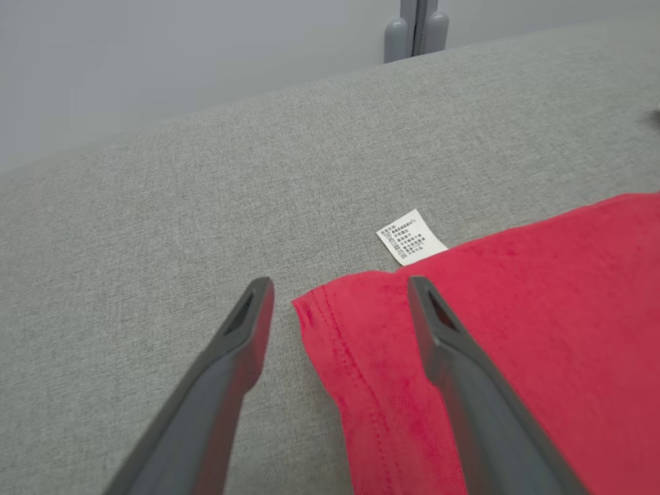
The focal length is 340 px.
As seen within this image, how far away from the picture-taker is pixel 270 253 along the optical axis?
0.618 ft

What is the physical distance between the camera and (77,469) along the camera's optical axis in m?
0.143

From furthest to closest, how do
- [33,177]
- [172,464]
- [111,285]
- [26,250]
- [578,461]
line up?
[33,177], [26,250], [111,285], [578,461], [172,464]

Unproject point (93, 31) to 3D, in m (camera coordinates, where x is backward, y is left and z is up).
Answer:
(-0.464, 0.316, 0.289)

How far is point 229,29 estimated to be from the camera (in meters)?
0.500

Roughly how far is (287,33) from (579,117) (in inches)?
17.77

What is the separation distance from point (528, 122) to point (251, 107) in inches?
8.14

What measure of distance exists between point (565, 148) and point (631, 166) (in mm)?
38

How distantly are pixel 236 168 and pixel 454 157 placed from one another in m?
0.143

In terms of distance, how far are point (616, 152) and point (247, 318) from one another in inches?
9.34

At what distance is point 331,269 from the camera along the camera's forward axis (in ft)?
0.583

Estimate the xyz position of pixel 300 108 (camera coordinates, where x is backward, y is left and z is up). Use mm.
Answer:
(-269, 22, 108)

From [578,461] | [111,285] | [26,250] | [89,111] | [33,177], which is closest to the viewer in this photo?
[578,461]

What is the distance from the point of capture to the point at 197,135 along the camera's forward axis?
264 millimetres

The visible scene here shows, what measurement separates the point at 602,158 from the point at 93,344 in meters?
0.305

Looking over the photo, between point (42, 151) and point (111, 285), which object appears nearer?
point (111, 285)

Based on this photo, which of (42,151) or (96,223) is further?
(42,151)

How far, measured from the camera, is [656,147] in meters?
0.193

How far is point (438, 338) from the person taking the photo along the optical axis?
7.8cm

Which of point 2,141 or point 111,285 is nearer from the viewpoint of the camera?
point 111,285

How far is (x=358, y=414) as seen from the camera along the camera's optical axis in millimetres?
136

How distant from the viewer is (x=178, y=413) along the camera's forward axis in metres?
0.062

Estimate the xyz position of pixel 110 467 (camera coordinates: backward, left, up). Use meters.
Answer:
(-0.142, 0.094, -0.094)
